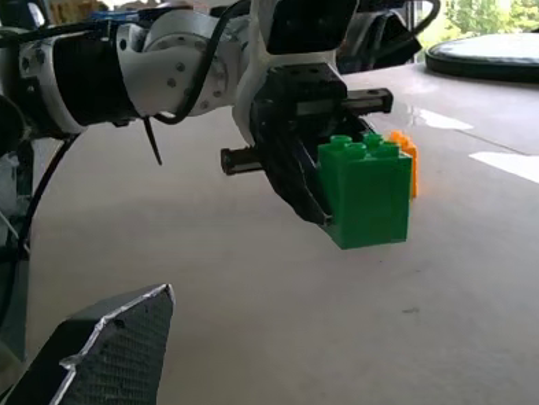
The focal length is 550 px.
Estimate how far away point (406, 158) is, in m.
0.226
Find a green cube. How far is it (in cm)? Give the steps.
Pixel: (366, 176)
Opposite edges: (363, 141), (371, 245)
Size in the image = √((371 − 363)² + (245 − 141)²) = 104 px
Physical size ≈ 4.5 cm
Depth = focal length × physical size / size in the image = 550 × 4.5 / 104 = 23.8 cm
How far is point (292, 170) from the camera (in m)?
0.254
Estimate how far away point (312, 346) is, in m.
0.248
